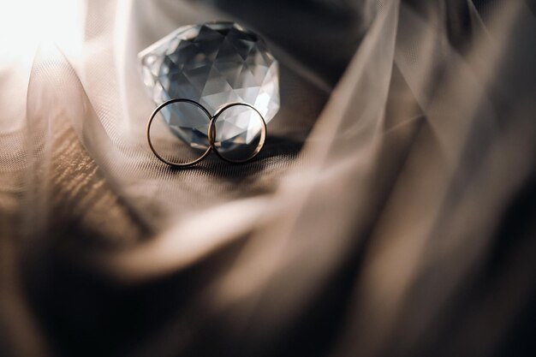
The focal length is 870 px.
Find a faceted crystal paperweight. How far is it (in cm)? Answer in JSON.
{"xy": [211, 80], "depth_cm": 27.9}
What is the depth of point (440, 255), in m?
0.25
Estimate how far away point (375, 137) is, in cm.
28.7
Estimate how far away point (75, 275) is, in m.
0.24
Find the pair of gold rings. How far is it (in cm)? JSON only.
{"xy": [210, 133], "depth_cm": 27.8}
